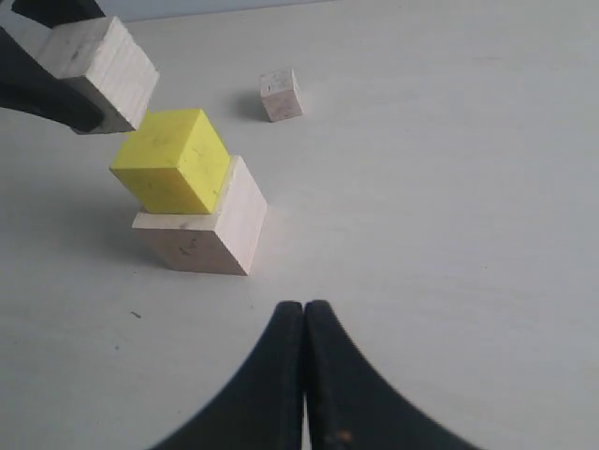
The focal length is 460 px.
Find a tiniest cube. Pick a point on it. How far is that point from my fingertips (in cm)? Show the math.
Where the fingertips would meet: pixel (303, 336), depth ≈ 12.0 cm
Tiniest cube: pixel (281, 95), depth ≈ 51.8 cm
Forward = object depth - fingertip depth = 51.8 - 12.0 = 39.8 cm
Right of the fingertips ≈ -2.0 cm
Down from the fingertips ≈ -15.9 cm
Straight-line distance = √(forward² + right² + down²) = √(39.8² + (-2.0)² + (-15.9)²) = 42.9 cm
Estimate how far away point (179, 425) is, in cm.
37.0
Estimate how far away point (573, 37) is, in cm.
49.0
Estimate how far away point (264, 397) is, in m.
0.075
